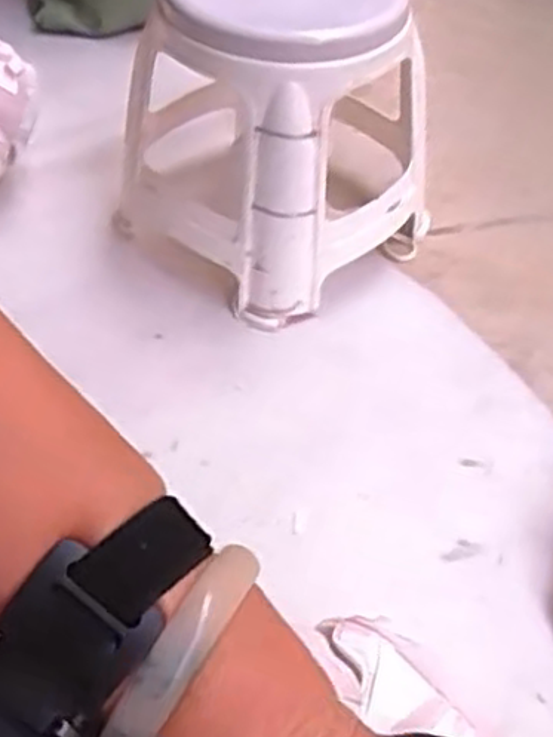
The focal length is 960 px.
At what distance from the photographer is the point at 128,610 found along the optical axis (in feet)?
0.816

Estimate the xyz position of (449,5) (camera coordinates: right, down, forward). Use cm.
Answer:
(28.9, -60.6, 158.9)

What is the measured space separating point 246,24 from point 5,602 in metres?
0.721

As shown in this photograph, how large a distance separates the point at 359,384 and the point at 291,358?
8.6 centimetres

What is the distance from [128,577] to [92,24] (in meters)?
1.270

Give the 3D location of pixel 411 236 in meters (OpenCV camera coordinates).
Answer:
(0.161, -0.158, 1.147)

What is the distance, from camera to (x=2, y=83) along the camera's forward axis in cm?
104.8

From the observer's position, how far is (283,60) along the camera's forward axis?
34.06 inches

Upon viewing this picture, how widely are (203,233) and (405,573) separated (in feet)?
1.341

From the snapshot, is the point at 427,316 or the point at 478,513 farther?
the point at 427,316

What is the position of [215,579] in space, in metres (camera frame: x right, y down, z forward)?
(-0.017, 0.058, 0.267)

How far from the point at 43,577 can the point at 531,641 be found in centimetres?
64.3

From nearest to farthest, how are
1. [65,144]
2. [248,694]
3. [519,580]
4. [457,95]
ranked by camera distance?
[248,694], [519,580], [65,144], [457,95]

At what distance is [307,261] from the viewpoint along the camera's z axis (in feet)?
3.250

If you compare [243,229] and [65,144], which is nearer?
[243,229]

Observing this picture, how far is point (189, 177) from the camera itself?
1022mm

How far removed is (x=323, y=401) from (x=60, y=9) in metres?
0.786

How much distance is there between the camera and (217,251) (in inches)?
39.87

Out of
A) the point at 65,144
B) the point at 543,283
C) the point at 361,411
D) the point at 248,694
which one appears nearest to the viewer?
the point at 248,694

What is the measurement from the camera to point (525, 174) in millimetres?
1255

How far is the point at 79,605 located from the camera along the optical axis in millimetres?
248

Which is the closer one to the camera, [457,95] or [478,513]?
[478,513]

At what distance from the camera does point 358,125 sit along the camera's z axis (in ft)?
3.887
